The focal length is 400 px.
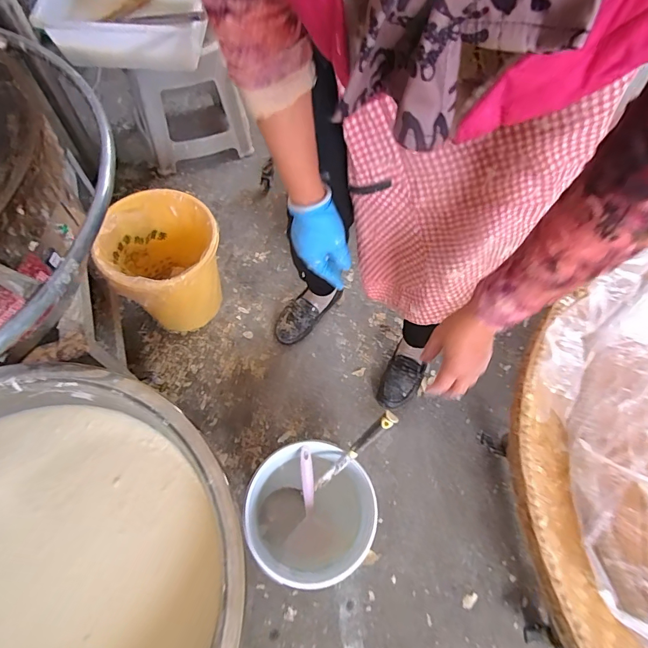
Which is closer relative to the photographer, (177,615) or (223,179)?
(177,615)

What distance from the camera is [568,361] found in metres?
0.521

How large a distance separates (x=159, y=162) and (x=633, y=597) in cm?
138.5

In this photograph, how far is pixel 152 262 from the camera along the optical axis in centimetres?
99.3

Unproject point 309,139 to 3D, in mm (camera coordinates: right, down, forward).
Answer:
(-16, -210, 459)

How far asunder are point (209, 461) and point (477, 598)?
0.639 m

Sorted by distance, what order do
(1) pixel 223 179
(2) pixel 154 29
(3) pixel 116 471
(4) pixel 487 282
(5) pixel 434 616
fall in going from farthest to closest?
(1) pixel 223 179 > (2) pixel 154 29 > (5) pixel 434 616 > (3) pixel 116 471 > (4) pixel 487 282

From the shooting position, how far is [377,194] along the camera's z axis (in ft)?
1.893

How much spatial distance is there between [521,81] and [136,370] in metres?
0.951

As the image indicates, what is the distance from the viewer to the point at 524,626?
30.01 inches

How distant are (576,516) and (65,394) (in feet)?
2.319

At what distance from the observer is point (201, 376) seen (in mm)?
972

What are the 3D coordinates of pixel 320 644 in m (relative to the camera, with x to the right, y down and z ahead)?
(-0.006, 0.595, 0.748)

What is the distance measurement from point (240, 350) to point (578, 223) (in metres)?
0.795

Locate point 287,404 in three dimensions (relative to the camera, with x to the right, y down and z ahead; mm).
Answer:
(-86, 190, 949)

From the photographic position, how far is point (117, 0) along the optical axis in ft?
3.502

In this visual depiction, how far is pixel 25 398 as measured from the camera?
576mm

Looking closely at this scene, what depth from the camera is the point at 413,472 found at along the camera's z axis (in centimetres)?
89.5

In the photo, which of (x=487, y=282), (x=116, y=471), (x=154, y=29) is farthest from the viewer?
(x=154, y=29)

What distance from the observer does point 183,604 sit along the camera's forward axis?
51.9 cm

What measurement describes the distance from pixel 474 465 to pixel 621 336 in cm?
46.2

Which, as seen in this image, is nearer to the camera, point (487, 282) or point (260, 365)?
point (487, 282)

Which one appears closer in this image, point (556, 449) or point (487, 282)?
point (487, 282)
